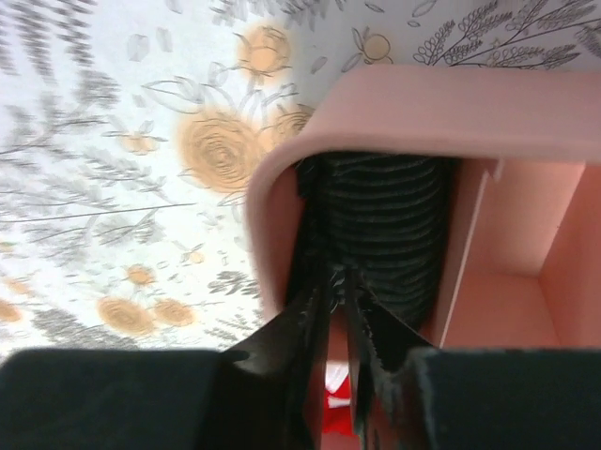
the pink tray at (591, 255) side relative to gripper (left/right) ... Right.
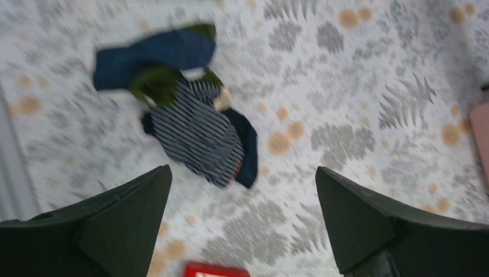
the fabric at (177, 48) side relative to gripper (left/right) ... Left.
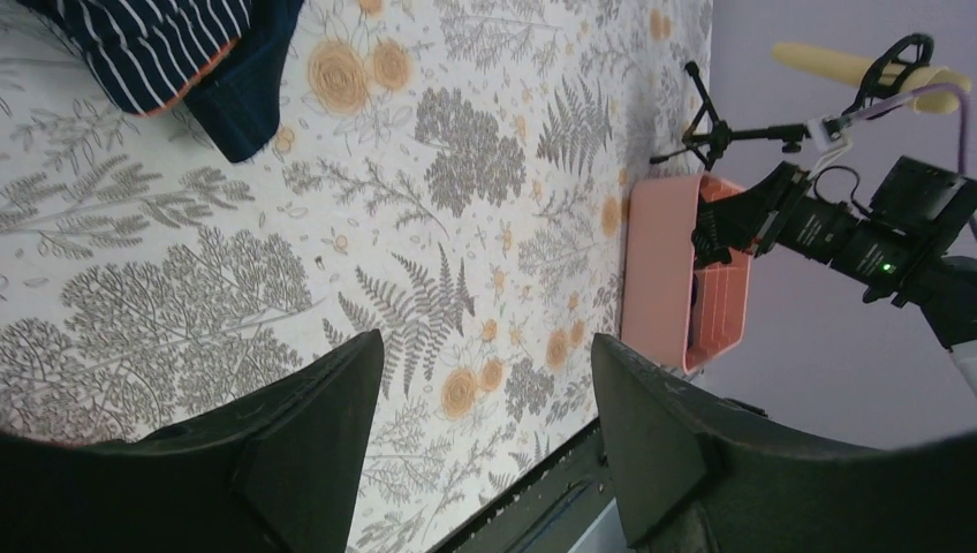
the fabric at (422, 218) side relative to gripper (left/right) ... Left.
